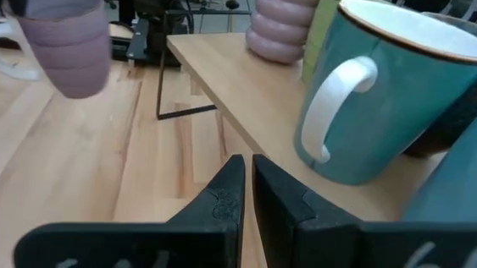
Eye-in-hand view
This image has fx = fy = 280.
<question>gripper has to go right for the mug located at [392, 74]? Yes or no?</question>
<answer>Yes</answer>
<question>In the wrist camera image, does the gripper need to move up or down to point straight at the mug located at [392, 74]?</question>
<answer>Up</answer>
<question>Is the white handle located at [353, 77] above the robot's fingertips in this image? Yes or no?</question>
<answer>Yes</answer>
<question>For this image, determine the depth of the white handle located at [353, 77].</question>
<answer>5.9 in</answer>
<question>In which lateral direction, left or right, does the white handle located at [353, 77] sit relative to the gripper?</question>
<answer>Right</answer>
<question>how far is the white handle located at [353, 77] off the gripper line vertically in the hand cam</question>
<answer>Up by 0.9 in</answer>
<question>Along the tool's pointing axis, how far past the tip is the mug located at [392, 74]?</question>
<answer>2.3 in</answer>
